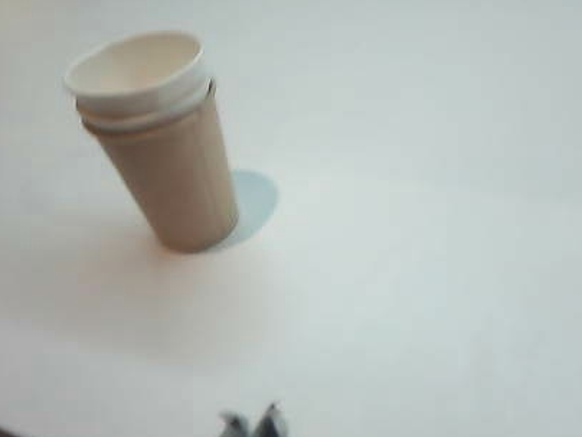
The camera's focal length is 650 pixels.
For this photo, is the spot at pixel (370, 390) or the spot at pixel (366, 277) closer to the camera? the spot at pixel (370, 390)
Measure the straight-line distance from the spot at pixel (566, 393) to the spot at pixel (366, 277). A rough figure will do. 114 mm
ok so the spot at pixel (323, 287) and the spot at pixel (556, 121), which one is further away from the camera in this shot the spot at pixel (556, 121)
Which is more close to camera, the spot at pixel (337, 222) or the spot at pixel (551, 408)? the spot at pixel (551, 408)
depth of the spot at pixel (566, 393)
A rough figure will do. 283 mm
Estimate the true distance between the spot at pixel (323, 287) and the spot at pixel (337, 222). A rough figure will do. 52 mm
